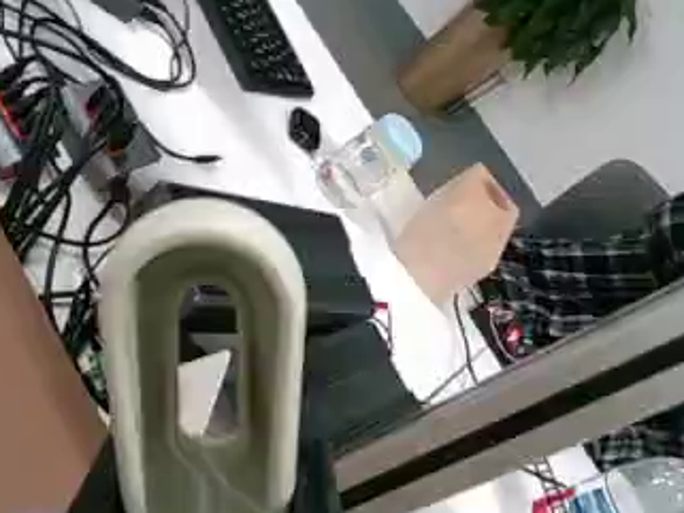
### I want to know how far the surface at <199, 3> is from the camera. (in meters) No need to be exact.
The depth is 1.00 m.

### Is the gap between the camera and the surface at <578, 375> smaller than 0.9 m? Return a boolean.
True

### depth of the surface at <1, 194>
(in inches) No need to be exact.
The depth is 25 in.

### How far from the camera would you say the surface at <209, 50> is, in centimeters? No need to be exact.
Its depth is about 97 cm.

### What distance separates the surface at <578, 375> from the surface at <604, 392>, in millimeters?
Best guess: 12 mm.

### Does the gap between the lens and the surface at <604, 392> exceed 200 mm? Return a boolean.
True

